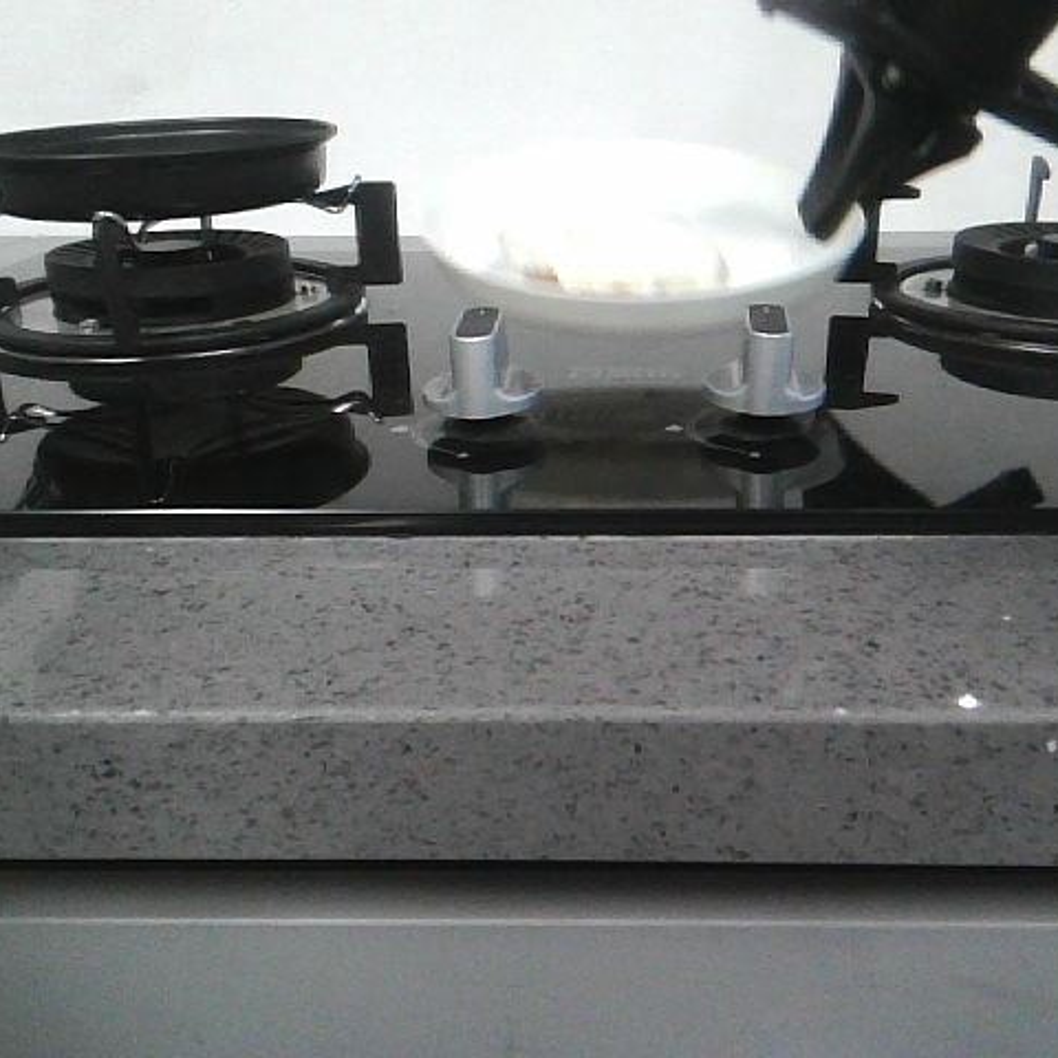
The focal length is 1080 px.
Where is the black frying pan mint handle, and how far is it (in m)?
(177, 166), 0.434 m
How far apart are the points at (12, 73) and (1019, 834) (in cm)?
81.6
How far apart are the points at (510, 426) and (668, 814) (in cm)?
16.4
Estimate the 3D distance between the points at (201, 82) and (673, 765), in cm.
69.6
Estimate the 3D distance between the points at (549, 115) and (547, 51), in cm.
4.1
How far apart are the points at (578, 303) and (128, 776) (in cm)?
22.4
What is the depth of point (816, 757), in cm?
23.4
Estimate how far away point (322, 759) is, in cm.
23.6
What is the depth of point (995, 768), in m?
0.235
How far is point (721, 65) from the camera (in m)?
0.741
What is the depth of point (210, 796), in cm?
24.1
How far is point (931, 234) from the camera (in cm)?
78.2
